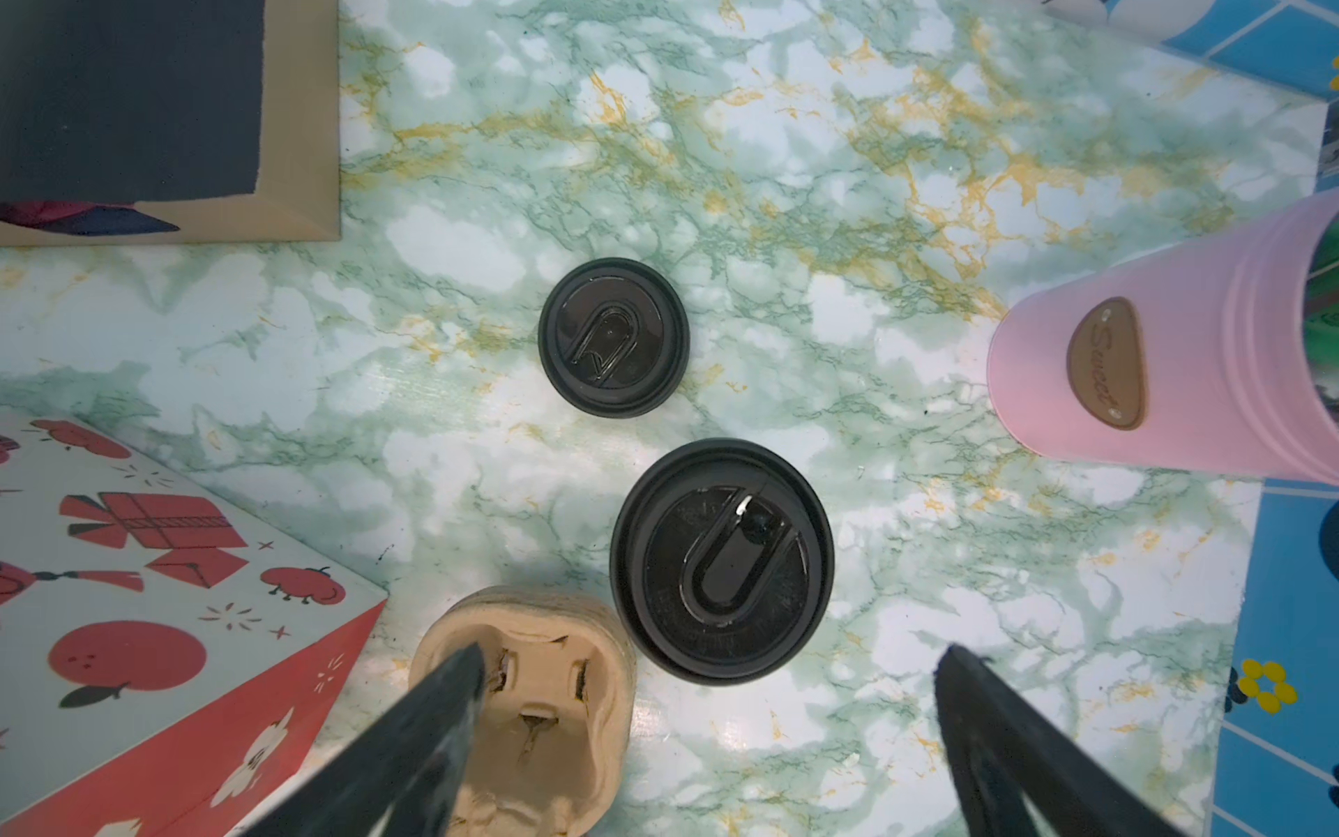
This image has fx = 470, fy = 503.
In this gripper camera view, is the white paper cup narrow enough to fit between fingers that open to 200 millimeters?

yes

Along the horizontal axis of the image, is the pink holder located at <1159, 364> left or right of the white paper cup?

right

Take the pink holder located at <1159, 364> as the reference point: in the frame, is the white paper cup up or down from it?

down

